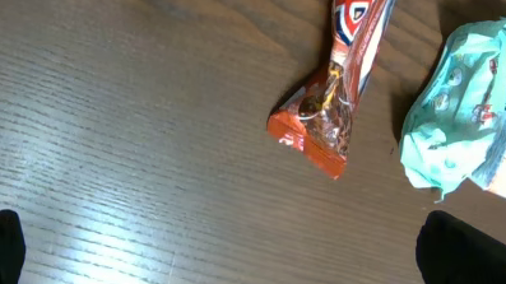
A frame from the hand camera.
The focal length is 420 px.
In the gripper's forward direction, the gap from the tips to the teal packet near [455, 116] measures 13.9 centimetres.
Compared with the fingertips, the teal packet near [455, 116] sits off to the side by 13.9 centimetres right.
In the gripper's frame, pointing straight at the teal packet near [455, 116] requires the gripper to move down.
